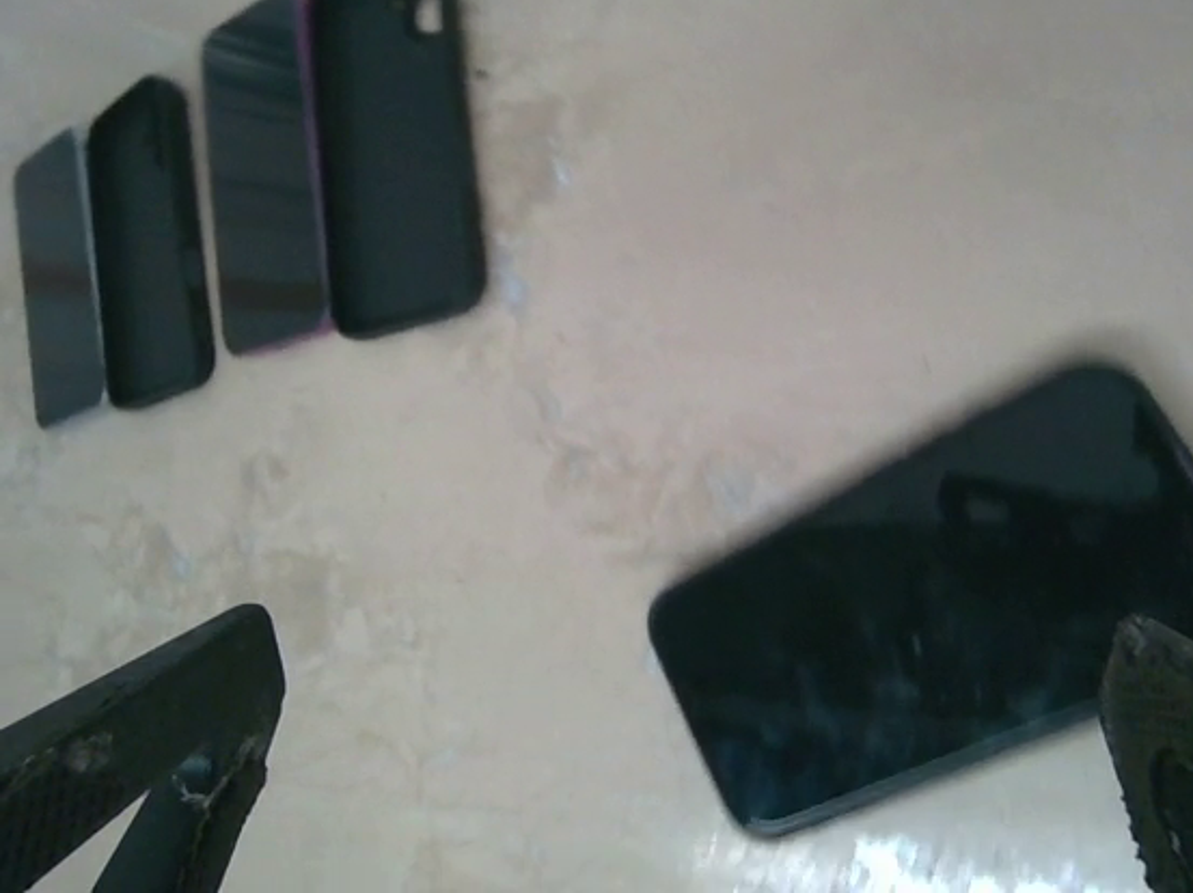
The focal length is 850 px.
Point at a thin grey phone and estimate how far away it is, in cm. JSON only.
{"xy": [59, 279], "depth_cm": 42.9}
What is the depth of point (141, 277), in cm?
39.9
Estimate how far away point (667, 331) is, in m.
0.262
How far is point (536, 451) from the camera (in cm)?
28.5
